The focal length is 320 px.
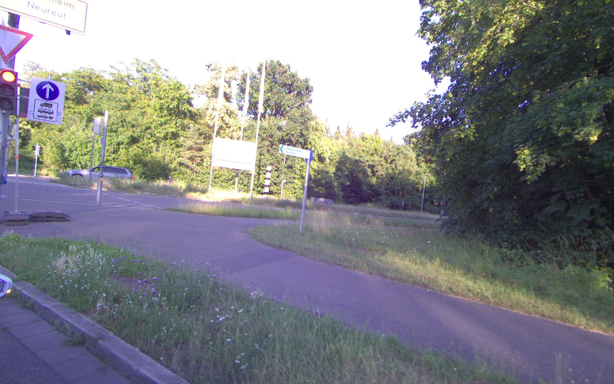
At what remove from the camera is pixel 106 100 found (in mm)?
41237

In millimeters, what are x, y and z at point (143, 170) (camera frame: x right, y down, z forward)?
(-21236, -3770, 40588)

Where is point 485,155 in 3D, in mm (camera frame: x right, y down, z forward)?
(5428, -1324, 9664)

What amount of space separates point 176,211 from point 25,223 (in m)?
6.69

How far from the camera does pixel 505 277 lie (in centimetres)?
636

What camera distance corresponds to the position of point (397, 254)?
8.11 meters

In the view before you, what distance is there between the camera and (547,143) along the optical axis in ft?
20.8

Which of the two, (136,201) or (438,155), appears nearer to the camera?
(438,155)

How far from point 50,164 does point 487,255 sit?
50.1 m

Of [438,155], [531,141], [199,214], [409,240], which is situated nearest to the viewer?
[531,141]

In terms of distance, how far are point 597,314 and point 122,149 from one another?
49.6 m

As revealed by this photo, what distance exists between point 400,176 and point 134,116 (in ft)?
154

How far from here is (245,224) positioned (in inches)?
448

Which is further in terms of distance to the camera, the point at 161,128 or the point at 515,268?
the point at 161,128

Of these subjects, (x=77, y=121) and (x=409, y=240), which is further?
(x=77, y=121)

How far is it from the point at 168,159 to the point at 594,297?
4429 cm

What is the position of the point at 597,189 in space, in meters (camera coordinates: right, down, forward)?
(9.58, -0.36, 10.46)

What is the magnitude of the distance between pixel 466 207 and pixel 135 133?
143ft

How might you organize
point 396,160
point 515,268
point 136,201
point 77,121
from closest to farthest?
point 515,268 → point 136,201 → point 77,121 → point 396,160

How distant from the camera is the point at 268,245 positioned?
7.85 m

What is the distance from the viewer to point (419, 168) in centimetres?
7248

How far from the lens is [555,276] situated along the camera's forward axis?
6.32 metres

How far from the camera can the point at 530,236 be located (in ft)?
28.5
